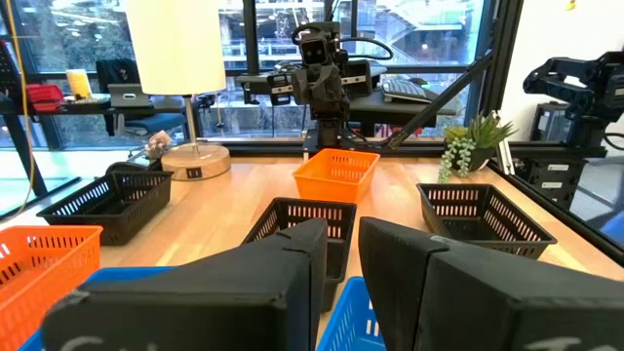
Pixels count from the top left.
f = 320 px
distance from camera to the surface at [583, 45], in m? Approximately 2.610 m.
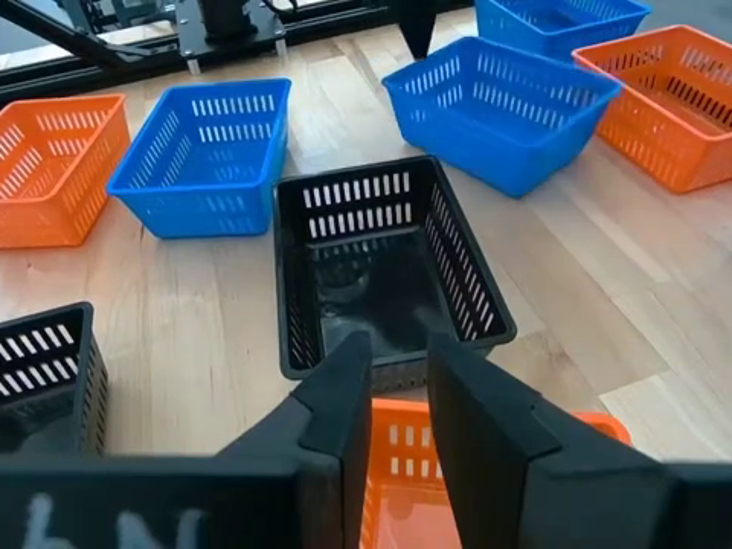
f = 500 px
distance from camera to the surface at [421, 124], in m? Approximately 0.405 m.
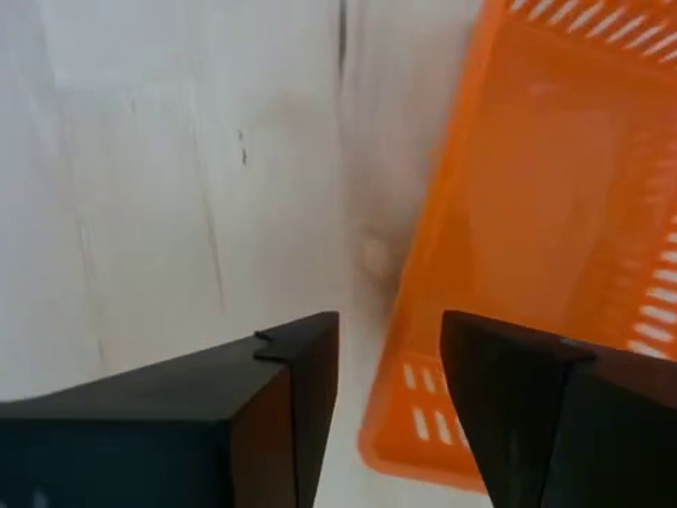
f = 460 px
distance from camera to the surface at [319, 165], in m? Approximately 0.164 m.
